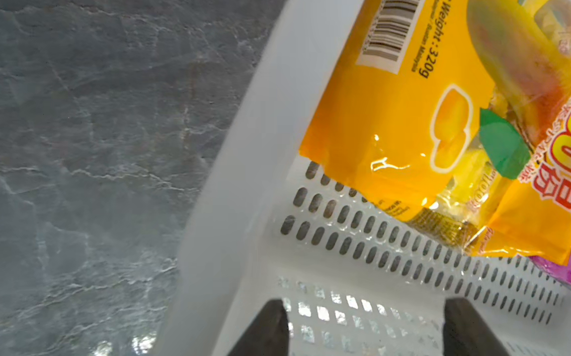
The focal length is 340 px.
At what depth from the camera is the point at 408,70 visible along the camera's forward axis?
0.404 feet

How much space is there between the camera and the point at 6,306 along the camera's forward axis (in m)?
0.189

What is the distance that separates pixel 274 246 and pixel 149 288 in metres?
0.062

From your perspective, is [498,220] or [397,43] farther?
[498,220]

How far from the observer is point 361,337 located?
18.3 centimetres

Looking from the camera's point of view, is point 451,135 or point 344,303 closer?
point 451,135

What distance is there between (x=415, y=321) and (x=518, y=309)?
0.111 meters

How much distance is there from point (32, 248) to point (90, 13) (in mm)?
101

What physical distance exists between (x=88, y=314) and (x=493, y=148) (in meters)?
0.205

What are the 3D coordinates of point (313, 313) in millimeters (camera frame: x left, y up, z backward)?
(-17, -63, -185)

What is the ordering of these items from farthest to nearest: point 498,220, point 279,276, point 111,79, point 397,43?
point 279,276
point 111,79
point 498,220
point 397,43

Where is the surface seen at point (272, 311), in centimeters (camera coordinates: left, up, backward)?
(0.2, -3.2, -9.7)

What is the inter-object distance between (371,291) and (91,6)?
0.204m

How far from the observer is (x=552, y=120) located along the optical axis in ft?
0.469

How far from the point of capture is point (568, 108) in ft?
0.467

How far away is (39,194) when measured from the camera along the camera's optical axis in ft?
0.593

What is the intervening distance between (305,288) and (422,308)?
8.8cm

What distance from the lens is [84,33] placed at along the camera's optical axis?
0.552ft

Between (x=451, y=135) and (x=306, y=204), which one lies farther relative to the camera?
(x=306, y=204)

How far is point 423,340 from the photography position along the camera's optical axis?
0.199 m

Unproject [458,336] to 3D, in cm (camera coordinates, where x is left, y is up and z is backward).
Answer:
(-3.9, -3.3, -7.5)

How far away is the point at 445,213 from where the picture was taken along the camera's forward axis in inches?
5.76

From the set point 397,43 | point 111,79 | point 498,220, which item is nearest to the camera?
point 397,43
